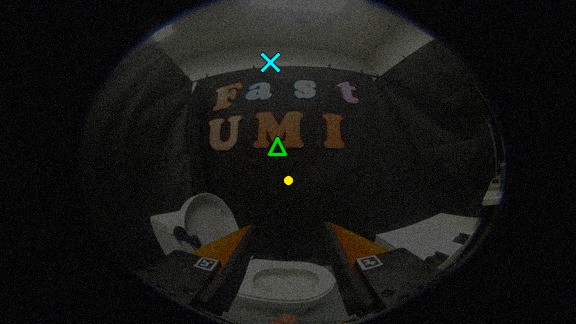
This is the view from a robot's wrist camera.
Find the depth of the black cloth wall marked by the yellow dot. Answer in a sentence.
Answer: The depth at the black cloth wall marked by the yellow dot is 113.6 cm.
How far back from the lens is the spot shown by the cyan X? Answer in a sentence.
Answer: Seen from the camera, the spot shown by the cyan X lies at a depth of 129.1 cm.
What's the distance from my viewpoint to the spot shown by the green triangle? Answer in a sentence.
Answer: Relative to the camera, the spot shown by the green triangle sits at a depth of 114.9 cm.
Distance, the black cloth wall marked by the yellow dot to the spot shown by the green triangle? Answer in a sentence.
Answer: Measured in 3D, the distance from the black cloth wall marked by the yellow dot to the spot shown by the green triangle is 32.5 cm.
